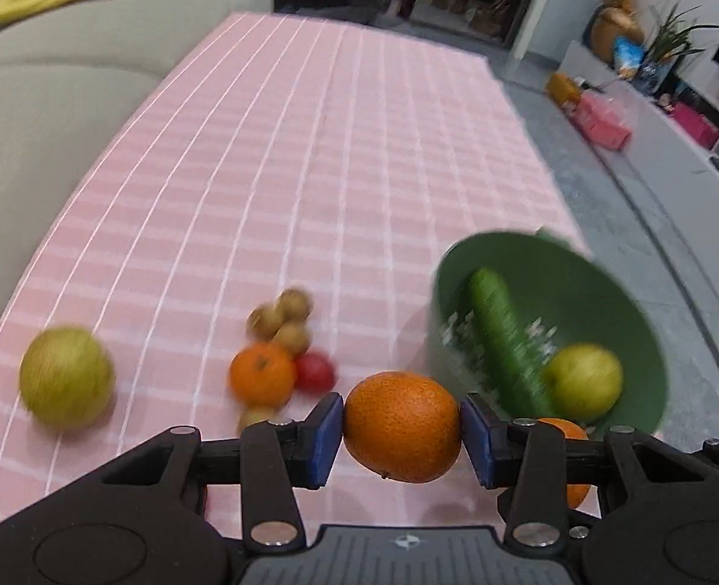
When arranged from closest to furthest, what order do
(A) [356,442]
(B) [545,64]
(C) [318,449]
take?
1. (C) [318,449]
2. (A) [356,442]
3. (B) [545,64]

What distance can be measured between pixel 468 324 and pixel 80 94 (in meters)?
0.642

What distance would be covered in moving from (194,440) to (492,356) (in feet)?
0.868

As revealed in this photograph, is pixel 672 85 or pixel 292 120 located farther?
pixel 672 85

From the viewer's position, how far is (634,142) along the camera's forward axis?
1.718m

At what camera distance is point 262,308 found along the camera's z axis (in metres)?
0.321

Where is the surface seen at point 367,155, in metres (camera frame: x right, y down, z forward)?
(0.008, -0.165, 0.523)

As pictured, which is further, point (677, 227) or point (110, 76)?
point (677, 227)

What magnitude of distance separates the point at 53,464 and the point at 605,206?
1665 millimetres

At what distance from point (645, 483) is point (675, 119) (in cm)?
223.1

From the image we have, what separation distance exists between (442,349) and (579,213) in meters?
1.315

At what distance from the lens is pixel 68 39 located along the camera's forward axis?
0.647 meters

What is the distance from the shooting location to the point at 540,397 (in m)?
0.291

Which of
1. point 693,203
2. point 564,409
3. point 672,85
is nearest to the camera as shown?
point 564,409

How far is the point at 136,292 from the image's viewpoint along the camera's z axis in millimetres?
330

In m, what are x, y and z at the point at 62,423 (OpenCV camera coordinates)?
(-0.184, 0.077, 0.219)

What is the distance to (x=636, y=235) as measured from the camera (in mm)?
1341

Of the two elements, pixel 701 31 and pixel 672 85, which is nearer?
pixel 701 31

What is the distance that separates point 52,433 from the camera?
240 mm

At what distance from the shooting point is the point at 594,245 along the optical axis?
1237 millimetres

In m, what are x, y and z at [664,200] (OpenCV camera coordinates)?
(1.271, -0.397, 1.519)

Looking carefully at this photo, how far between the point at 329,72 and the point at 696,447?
44.40 inches

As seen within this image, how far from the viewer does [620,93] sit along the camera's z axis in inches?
71.23
